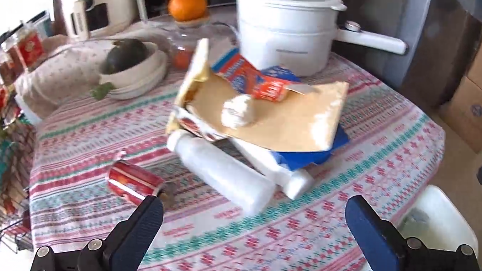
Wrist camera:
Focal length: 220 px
viewer distance to the patterned tabletop located at (227, 261): 219mm
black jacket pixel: Not in the image
white lidded pot (x, y): (284, 33)
